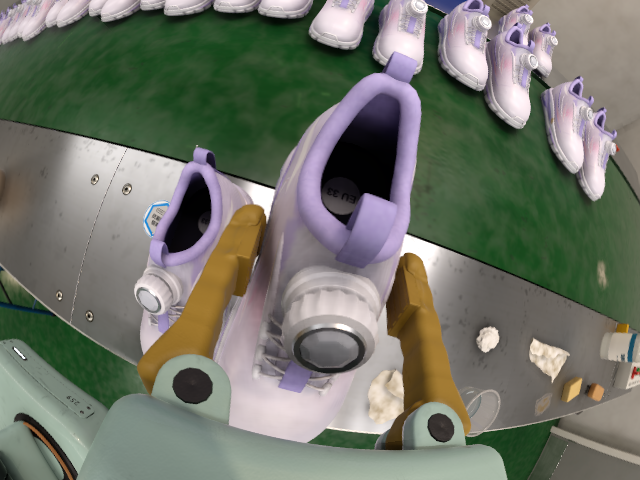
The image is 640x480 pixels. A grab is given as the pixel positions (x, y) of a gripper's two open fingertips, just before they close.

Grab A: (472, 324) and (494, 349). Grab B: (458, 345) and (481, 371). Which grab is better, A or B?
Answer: A

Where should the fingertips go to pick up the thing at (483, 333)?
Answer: [[478, 358], [488, 318]]

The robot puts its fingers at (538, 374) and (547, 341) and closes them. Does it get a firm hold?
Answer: Yes

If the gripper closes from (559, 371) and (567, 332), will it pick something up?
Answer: No

